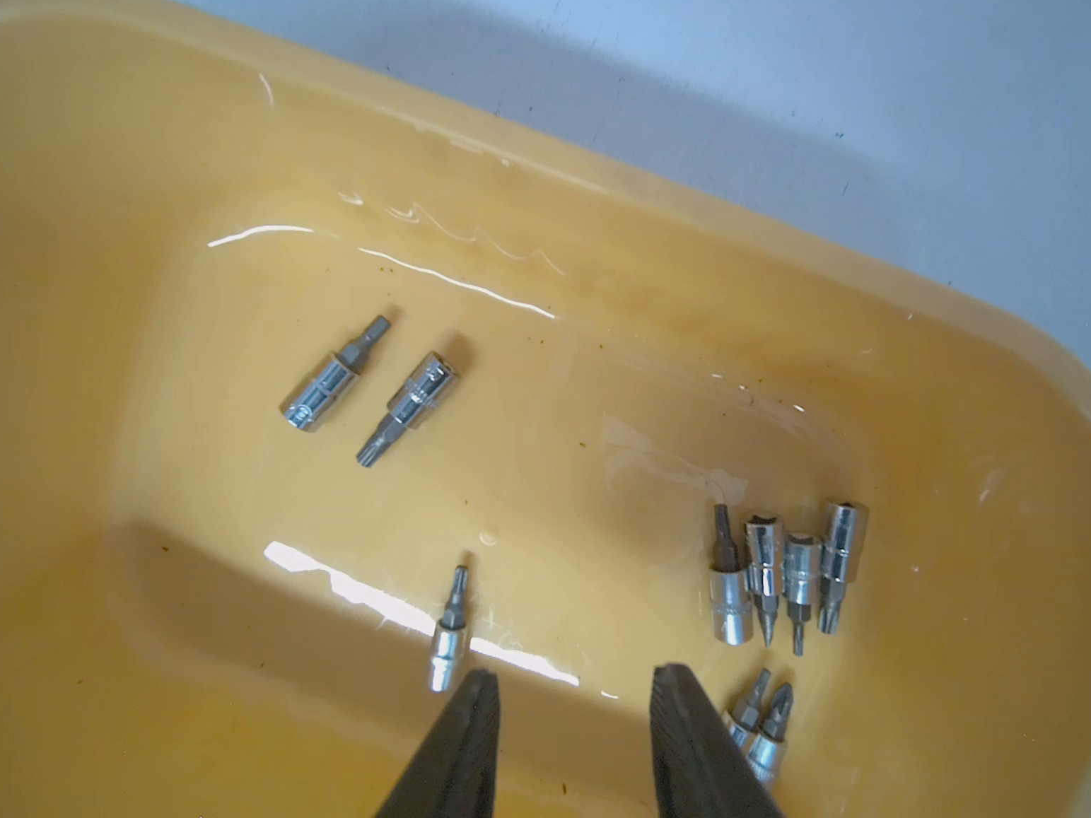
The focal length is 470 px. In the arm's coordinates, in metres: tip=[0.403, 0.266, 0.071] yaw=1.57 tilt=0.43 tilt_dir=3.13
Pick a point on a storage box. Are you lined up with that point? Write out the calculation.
Storage box: pixel (52, 189)
Going straight down, the gripper lands at: (544, 575)
Offset right in the picture ≈ -0.114 m
Offset up in the picture ≈ 0.095 m
Picture right, in the arm's axes = (cos(yaw), sin(yaw)) = (cos(1.57), sin(1.57)) = (0.001, 1.000)
Picture up, in the arm's axes = (-sin(yaw), cos(yaw)) = (-1.000, 0.001)
Move = offset right * picture right + offset up * picture up = -0.114 * (0.001, 1.000) + 0.095 * (-1.000, 0.001) = (-0.095, -0.114) m
Goal = tip + move = (0.403, 0.266) + (-0.095, -0.114) = (0.308, 0.152) m
Distance to move = sqrt((-0.095)^2 + (-0.114)^2) = 0.148 m
Lined up (within 0.02 m)? 0.148 >= 0.02, so no
